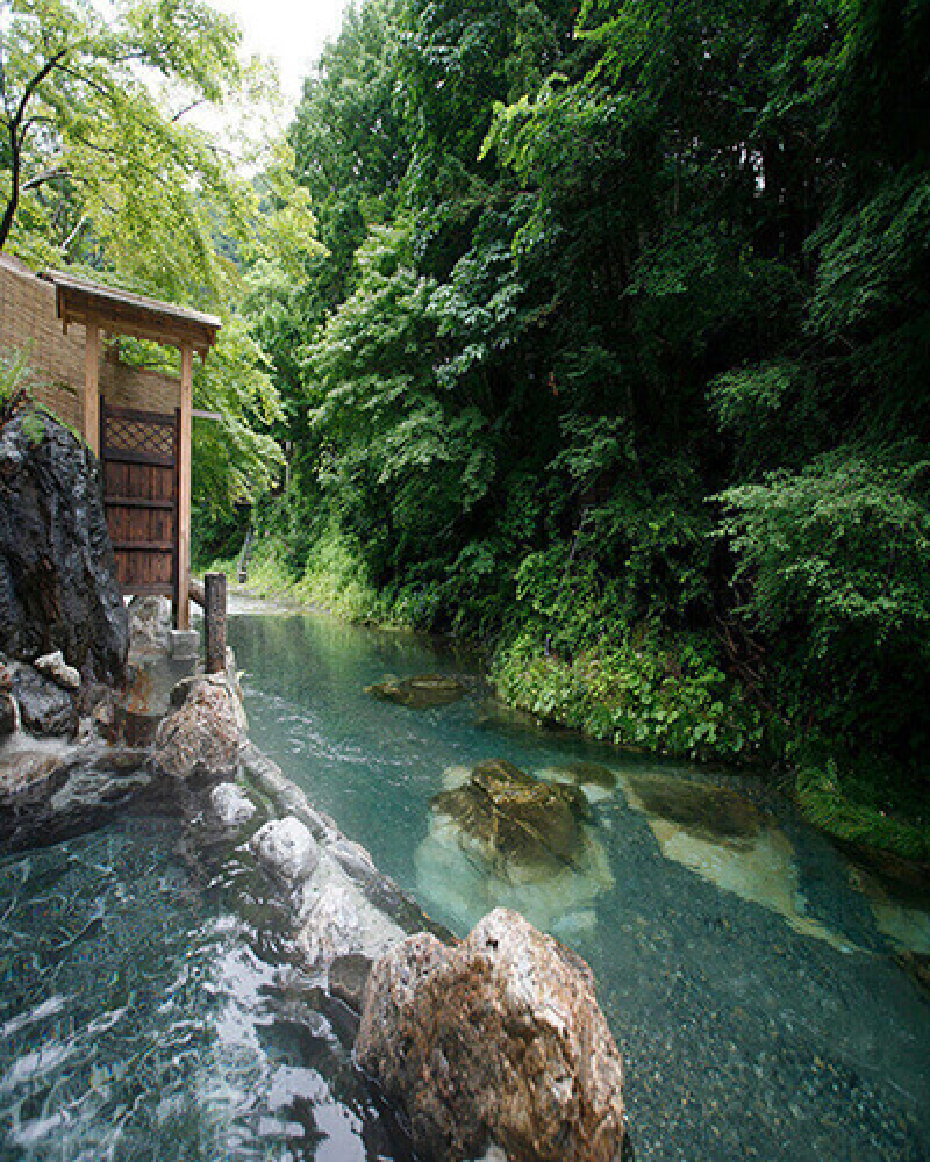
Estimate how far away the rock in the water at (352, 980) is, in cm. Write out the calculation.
Endpoints: (357, 953), (357, 1015)
Physical span ≈ 33.1 cm
Apparent span = 1015 − 953 = 62 px
Focal length ≈ 510 px
Depth = focal length × physical span ÷ apparent span = 510 × 33.1 ÷ 62 = 272.3 cm
